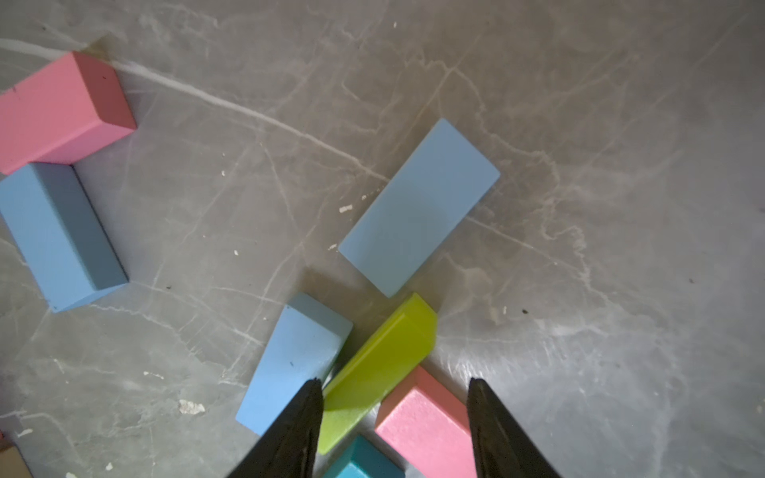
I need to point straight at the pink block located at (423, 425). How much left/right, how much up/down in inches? 0.5 inches right and 1.0 inches down in the tool frame.
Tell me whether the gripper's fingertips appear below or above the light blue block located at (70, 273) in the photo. The gripper's fingertips appear below the light blue block located at (70, 273) in the photo.
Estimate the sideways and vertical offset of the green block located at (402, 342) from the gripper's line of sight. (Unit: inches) The offset is 0.1 inches right and 0.5 inches up.
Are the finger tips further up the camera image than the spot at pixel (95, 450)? Yes.
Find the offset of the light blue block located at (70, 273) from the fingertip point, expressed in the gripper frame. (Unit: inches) Roughly 5.8 inches left, 0.8 inches up and 1.6 inches forward.
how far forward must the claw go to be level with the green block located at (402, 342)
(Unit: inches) Around 0.4 inches to go.
